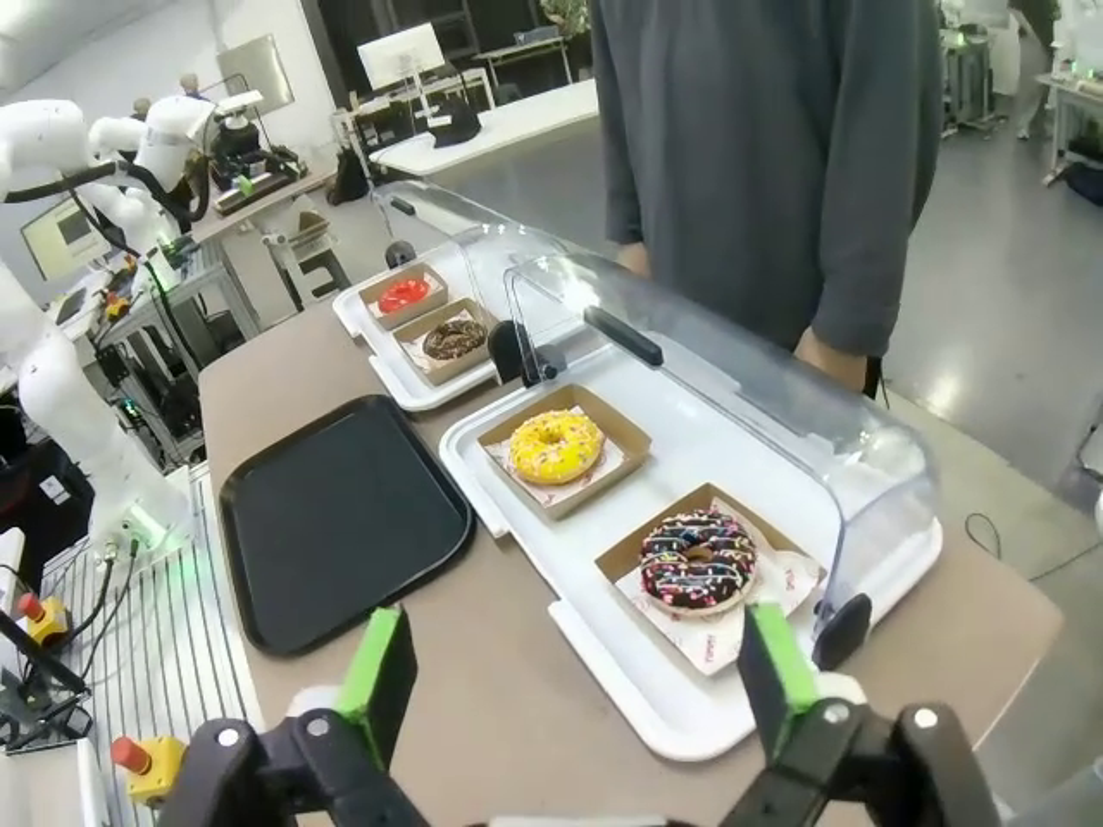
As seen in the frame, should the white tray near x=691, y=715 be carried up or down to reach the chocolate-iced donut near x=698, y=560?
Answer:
Up
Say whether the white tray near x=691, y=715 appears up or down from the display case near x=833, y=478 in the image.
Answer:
Down
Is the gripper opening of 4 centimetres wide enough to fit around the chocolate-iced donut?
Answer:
No
